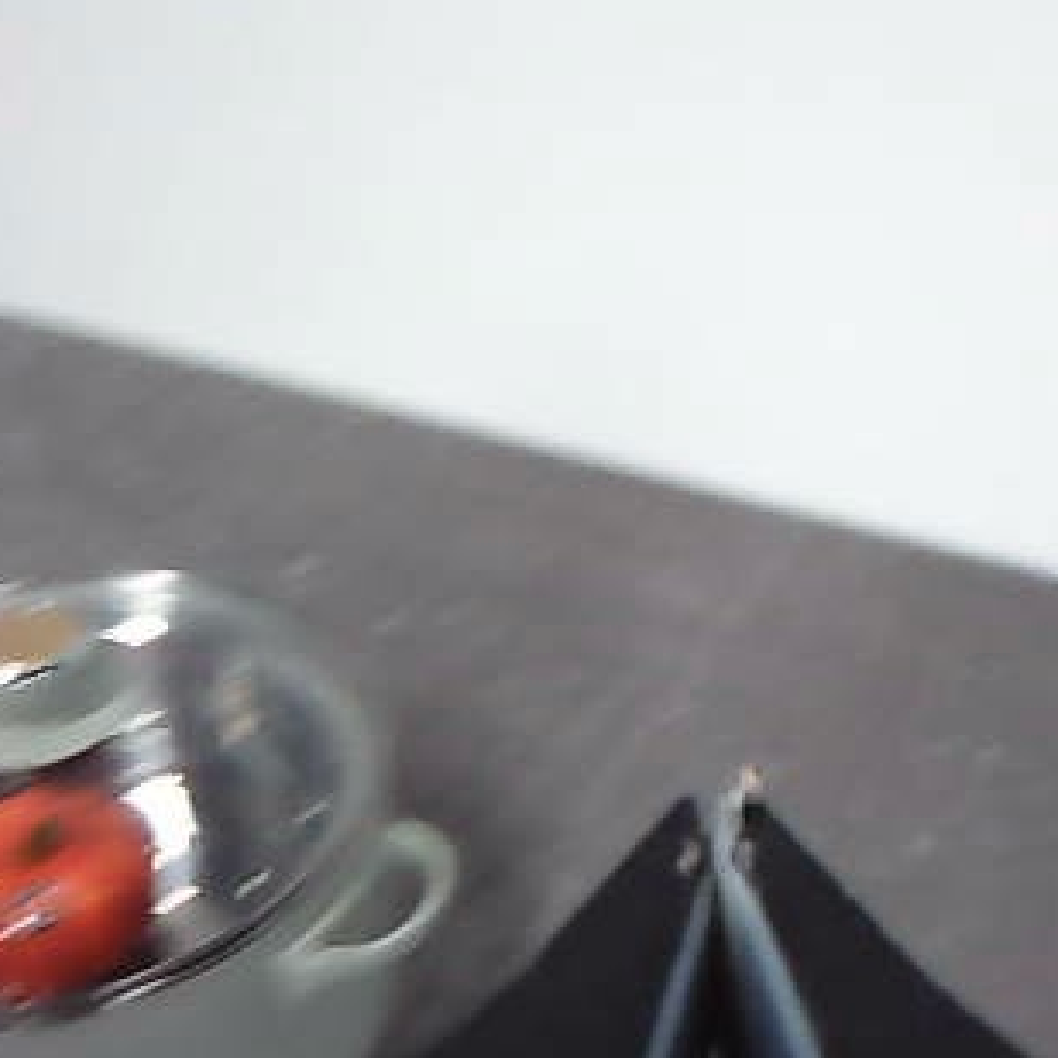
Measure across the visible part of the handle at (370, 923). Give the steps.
Physical span ≈ 7.2 cm
Edges: (316, 988), (445, 836)
Span in pixels = √((445 - 316)² + (988 - 836)²) = 199 px
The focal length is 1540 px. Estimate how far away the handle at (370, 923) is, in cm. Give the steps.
Depth = focal length · physical span / span in pixels = 1540 · 7.2 / 199 = 55.7 cm
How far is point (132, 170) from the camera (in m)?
1.06
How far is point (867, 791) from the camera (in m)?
0.79
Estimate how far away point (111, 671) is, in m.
0.56
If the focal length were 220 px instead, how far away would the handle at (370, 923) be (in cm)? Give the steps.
Depth = focal length · physical span / span in pixels = 220 · 7.2 / 199 = 8.0 cm
